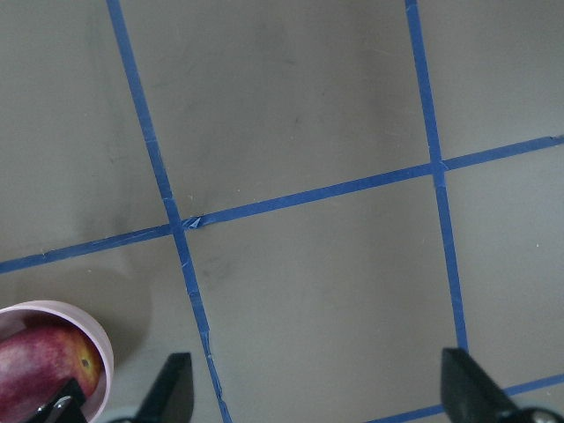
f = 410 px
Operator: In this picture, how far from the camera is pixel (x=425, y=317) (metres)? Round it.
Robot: 0.38
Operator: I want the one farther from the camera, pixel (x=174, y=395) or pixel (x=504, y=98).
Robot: pixel (x=504, y=98)
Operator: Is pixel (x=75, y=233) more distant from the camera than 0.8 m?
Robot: No
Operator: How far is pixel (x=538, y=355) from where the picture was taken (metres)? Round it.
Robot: 0.40
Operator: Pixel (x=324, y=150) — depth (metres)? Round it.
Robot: 0.35
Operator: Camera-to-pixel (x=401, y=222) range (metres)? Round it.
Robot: 0.37
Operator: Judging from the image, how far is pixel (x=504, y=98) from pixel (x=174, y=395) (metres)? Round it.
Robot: 0.35
